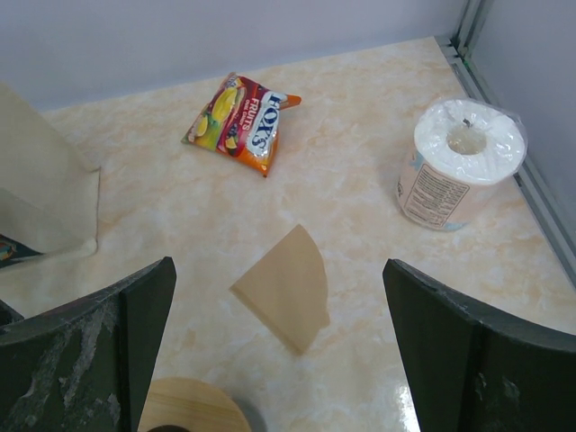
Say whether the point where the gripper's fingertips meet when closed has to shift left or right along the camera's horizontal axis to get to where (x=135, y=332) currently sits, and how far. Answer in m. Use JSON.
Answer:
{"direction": "left", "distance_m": 0.044}

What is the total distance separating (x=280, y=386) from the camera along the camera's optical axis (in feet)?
1.21

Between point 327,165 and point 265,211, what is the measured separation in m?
0.11

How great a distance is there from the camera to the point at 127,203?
497mm

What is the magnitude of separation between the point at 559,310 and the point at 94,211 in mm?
583

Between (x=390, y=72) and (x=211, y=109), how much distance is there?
29.1 cm

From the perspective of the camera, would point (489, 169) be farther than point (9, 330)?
Yes

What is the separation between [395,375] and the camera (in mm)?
361

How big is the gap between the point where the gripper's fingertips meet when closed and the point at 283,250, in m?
0.29

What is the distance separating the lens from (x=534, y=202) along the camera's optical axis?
449 millimetres

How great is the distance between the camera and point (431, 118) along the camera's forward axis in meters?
0.36

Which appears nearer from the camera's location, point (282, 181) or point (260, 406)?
point (260, 406)

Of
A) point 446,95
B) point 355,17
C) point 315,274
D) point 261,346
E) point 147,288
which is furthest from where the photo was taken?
point 355,17

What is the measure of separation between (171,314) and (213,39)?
1.396ft

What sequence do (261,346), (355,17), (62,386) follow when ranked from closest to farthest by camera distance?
(62,386) < (261,346) < (355,17)

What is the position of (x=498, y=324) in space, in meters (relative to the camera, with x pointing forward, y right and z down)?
(0.081, 0.049, 0.025)

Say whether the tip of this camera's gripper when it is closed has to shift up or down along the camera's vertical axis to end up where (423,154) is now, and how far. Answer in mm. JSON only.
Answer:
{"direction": "up", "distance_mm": 85}

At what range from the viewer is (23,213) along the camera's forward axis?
378 millimetres

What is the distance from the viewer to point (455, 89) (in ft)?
1.75

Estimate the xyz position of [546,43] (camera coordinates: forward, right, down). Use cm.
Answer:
(44.4, 32.9, -22.3)

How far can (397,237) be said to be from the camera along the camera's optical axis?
1.413 feet

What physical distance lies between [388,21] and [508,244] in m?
0.41

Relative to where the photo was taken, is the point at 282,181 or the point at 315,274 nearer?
the point at 315,274

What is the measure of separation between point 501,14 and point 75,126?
69.1 centimetres

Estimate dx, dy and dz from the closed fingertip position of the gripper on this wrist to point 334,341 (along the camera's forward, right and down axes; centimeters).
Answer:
(23.3, 5.4, 11.3)

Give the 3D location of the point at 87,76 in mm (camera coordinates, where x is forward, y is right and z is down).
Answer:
(582, -334, -238)

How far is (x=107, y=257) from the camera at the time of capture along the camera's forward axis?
18.10 inches
